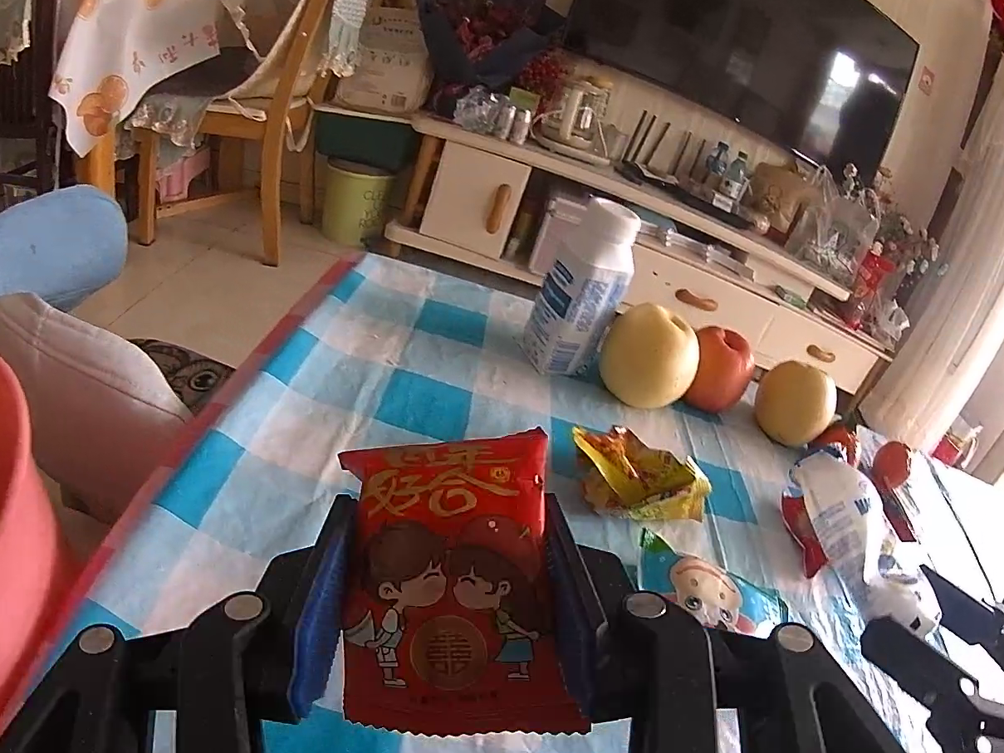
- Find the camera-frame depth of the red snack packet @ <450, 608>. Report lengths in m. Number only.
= 0.097
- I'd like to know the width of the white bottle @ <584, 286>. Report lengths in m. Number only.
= 0.057
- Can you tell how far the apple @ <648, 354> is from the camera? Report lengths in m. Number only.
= 0.351
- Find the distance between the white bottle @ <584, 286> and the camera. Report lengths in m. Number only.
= 0.342
